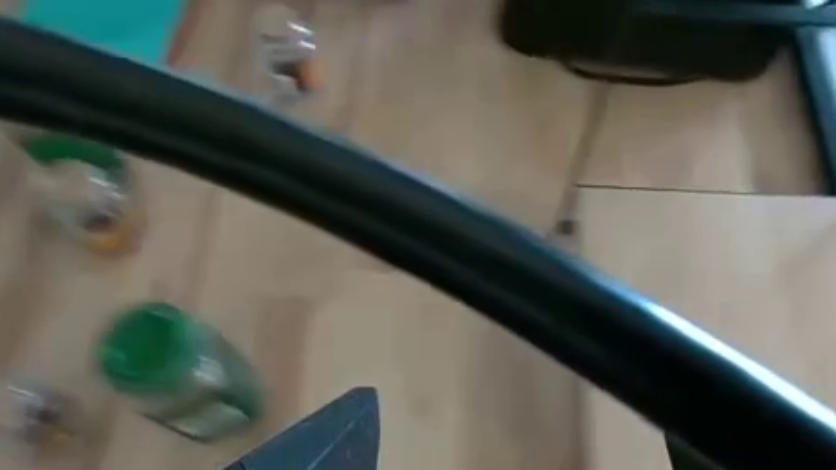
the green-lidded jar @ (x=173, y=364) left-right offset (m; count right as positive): -0.14
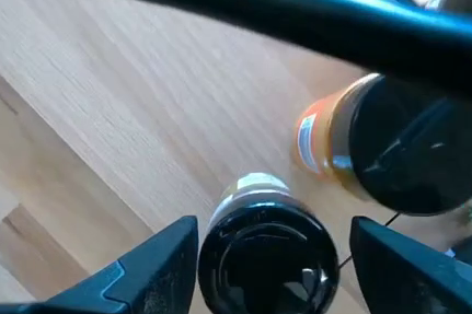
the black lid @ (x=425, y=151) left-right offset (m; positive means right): +0.04
